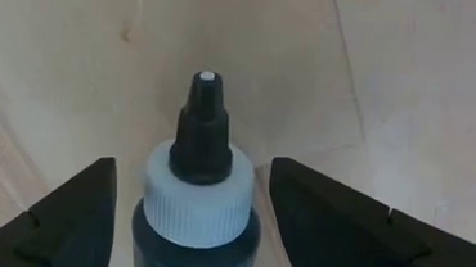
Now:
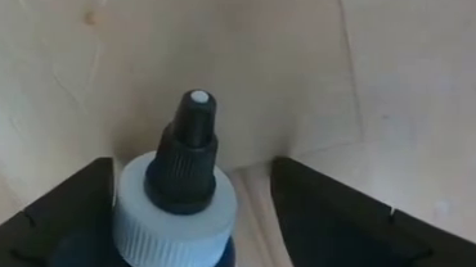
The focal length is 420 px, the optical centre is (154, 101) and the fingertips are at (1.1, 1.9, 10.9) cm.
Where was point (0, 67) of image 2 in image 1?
[47, 78]
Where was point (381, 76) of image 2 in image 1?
[377, 84]
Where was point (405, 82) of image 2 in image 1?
[399, 90]
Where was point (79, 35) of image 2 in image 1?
[116, 50]
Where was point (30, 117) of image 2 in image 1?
[70, 122]
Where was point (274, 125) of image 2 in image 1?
[283, 125]
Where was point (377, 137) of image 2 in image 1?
[377, 140]
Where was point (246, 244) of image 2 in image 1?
[264, 228]
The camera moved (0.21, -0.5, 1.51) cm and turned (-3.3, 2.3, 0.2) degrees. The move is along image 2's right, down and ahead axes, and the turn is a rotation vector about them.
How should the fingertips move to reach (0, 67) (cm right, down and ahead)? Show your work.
Same point in image 1: (47, 78)
Lens distortion: small
Without the rotation = (47, 78) rotated by (3.3, -2.3, -0.2) degrees = (28, 54)
Shift in x = 28 − 0 = 28 px
Pixels from centre = 28 − 154 = -126 px
Depth = (focal length × move right − pixels from centre × move ahead) / shift = (420 × 0.21 − (-126) × 1.51) / 28 = (88.2 − (-190.26)) / 28 = 278.46 / 28 = 9.9 cm
Right of the camera = (x − centre x) × depth / focal length = (0 − 154) × 9.9 / 420 = -3.6 cm
Down from the camera = (y − centre y) × depth / focal length = (67 − 101) × 9.9 / 420 = -0.8 cm
Offset = (right, down, depth) − fingertips = (-3.6, -0.8, 9.9) − (1.1, 1.9, 10.9) = (-4.7, -2.7, -1.0) cm
Between the fingers? no
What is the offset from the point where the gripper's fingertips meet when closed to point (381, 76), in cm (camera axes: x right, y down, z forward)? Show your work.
Same point in image 1: (377, 84)
Lens distortion: small
Without the rotation = (377, 84) rotated by (3.3, -2.3, -0.2) degrees = (357, 60)
Shift in x = 357 − 381 = -24 px
Pixels from centre = 357 − 154 = 203 px
Depth = (focal length × move right − pixels from centre × move ahead) / shift = (420 × 0.21 − 203 × 1.51) / (-24) = (88.2 − 306.53) / (-24) = -218.33 / (-24) = 9.1 cm
Right of the camera = (x − centre x) × depth / focal length = (381 − 154) × 9.1 / 420 = 4.9 cm
Down from the camera = (y − centre y) × depth / focal length = (76 − 101) × 9.1 / 420 = -0.5 cm
Offset = (right, down, depth) − fingertips = (4.9, -0.5, 9.1) − (1.1, 1.9, 10.9) = (3.8, -2.4, -1.8) cm
Between the fingers? no
